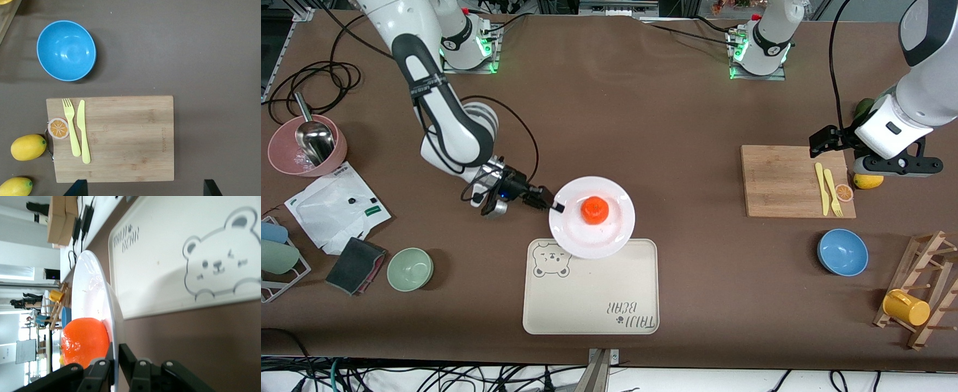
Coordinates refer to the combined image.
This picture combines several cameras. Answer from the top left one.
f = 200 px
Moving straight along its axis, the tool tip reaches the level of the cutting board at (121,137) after 35.7 cm.
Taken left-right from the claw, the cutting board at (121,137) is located 8.9 cm to the left.
